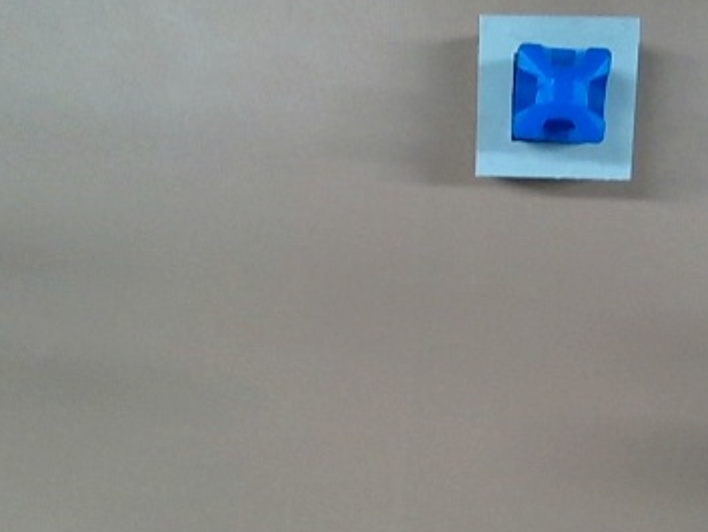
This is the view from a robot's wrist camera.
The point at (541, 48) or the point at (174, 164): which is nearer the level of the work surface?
the point at (174, 164)

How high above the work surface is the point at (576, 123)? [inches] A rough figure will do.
about 4 inches

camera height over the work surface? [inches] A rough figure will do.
about 21 inches

